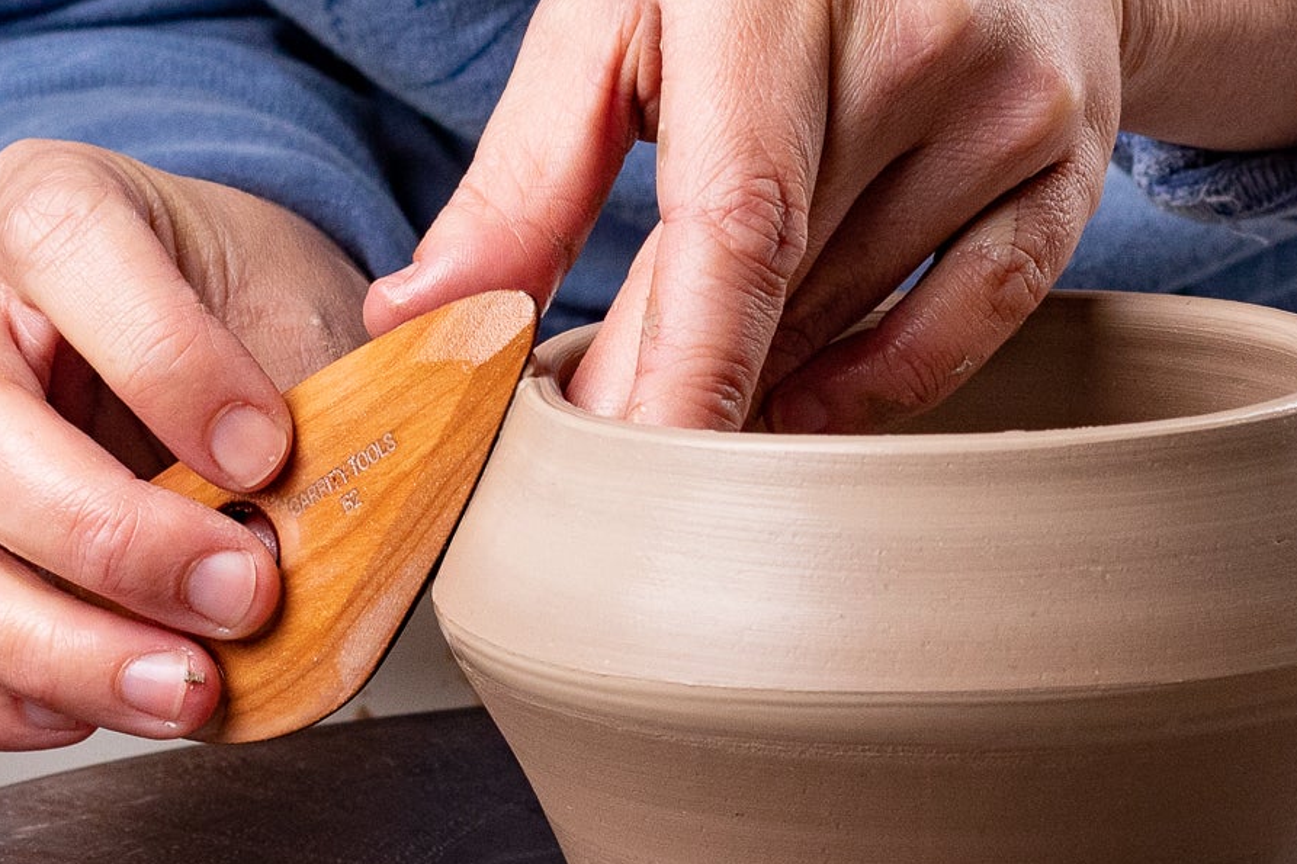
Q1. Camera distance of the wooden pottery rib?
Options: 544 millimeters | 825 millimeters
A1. 544 millimeters

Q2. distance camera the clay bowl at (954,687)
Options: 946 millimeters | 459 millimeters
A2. 459 millimeters

